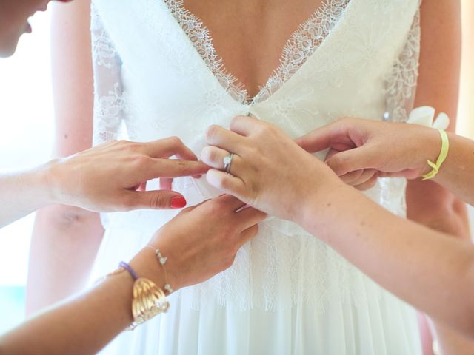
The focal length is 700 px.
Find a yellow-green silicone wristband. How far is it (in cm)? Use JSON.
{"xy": [440, 157], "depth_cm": 75.3}
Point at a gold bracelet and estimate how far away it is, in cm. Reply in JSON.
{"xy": [144, 297], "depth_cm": 65.4}
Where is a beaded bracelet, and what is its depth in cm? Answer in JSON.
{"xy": [162, 263], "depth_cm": 69.1}
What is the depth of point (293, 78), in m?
0.751
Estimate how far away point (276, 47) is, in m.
0.767
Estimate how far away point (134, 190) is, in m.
0.722
